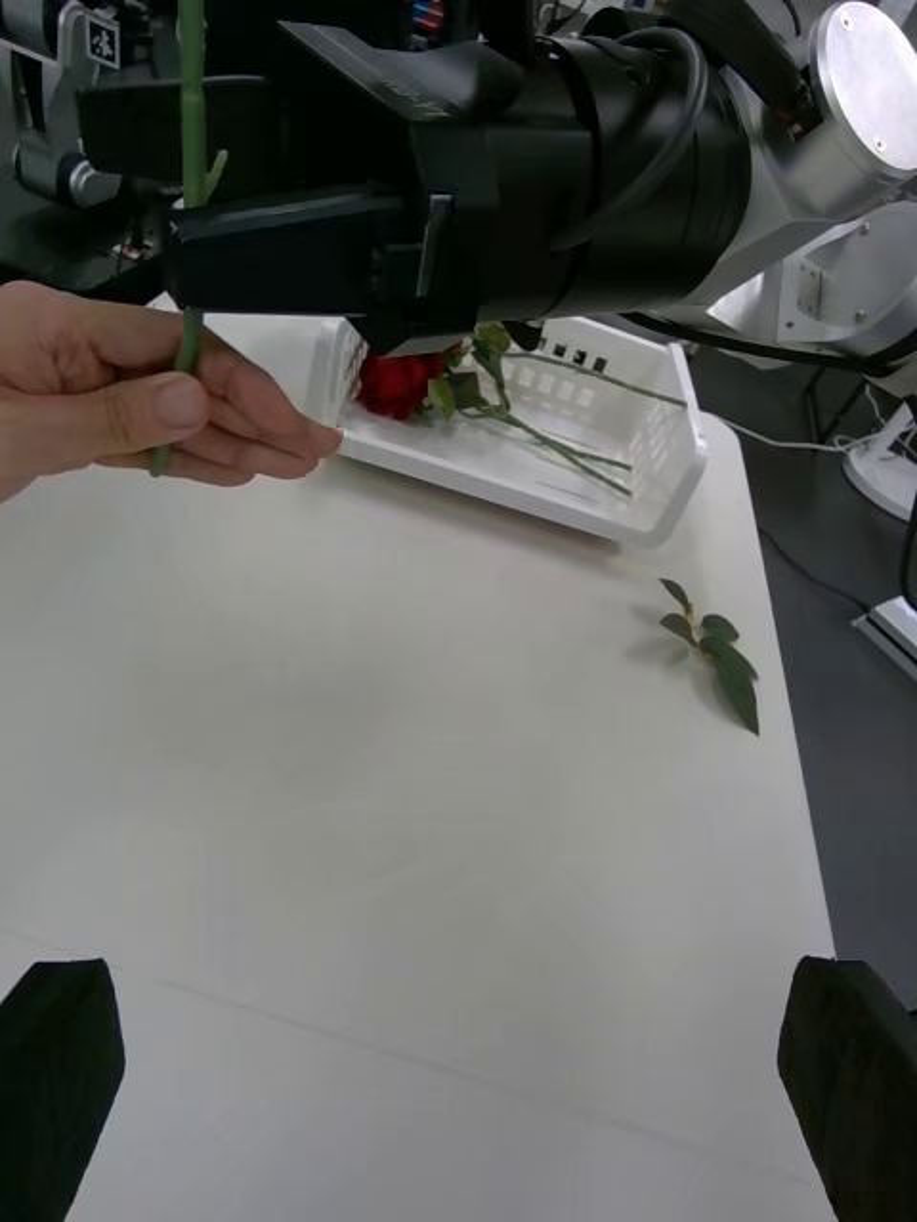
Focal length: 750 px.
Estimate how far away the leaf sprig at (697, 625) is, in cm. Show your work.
True size ≈ 13.9 cm
Edge pixels: (661, 582), (755, 695)
Size in pixels = √((755 - 661)² + (695 - 582)²) = 147 px
Distance from the camera = focal length · true size / size in pixels = 750 · 13.9 / 147 = 70.9 cm
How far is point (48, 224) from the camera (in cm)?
200.9
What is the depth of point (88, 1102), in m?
0.10
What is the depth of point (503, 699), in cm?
56.6
